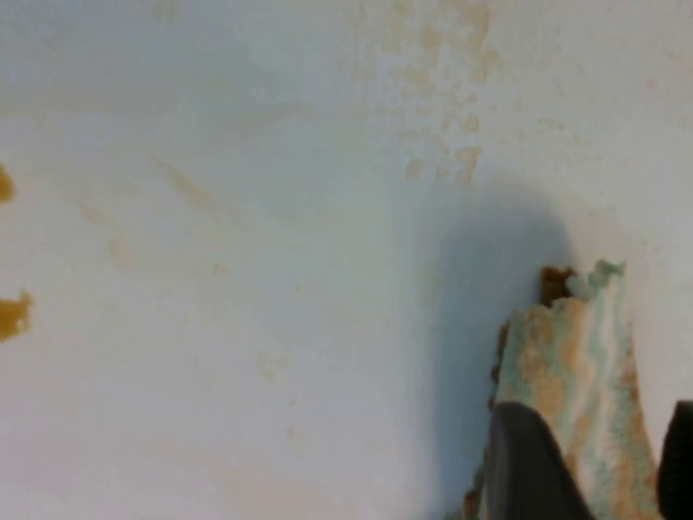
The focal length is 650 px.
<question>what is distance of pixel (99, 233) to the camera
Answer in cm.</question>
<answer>25.4</answer>
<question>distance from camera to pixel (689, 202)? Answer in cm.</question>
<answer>26.2</answer>
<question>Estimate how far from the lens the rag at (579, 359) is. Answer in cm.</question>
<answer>22.8</answer>
